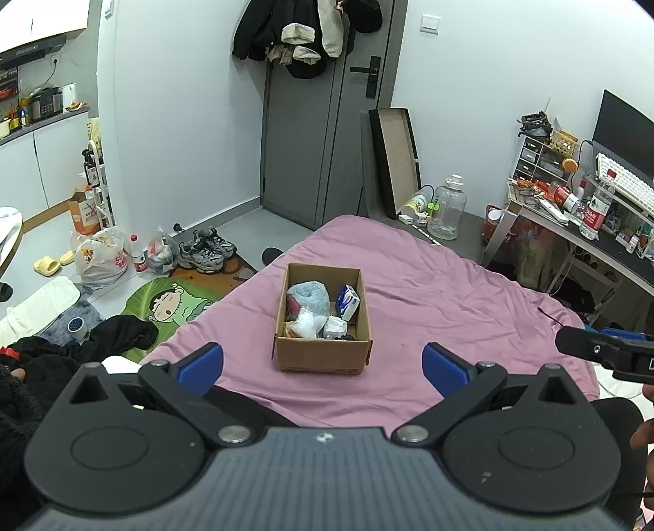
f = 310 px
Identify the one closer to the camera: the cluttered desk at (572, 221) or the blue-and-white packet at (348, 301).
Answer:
Depth-wise, of the cluttered desk at (572, 221) and the blue-and-white packet at (348, 301), the nearer is the blue-and-white packet.
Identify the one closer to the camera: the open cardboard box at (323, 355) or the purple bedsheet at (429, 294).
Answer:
Depth-wise, of the open cardboard box at (323, 355) and the purple bedsheet at (429, 294), the nearer is the open cardboard box.
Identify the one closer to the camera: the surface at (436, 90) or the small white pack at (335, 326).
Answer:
Depth-wise, of the surface at (436, 90) and the small white pack at (335, 326), the nearer is the small white pack at (335, 326).
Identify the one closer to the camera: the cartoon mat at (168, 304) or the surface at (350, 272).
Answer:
Depth-wise, of the cartoon mat at (168, 304) and the surface at (350, 272), the nearer is the surface at (350, 272).
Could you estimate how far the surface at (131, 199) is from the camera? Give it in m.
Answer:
From where the picture was taken, the surface at (131, 199) is about 1.198 meters away.
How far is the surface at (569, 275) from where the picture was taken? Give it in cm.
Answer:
Measured from the camera, the surface at (569, 275) is 101.4 centimeters away.
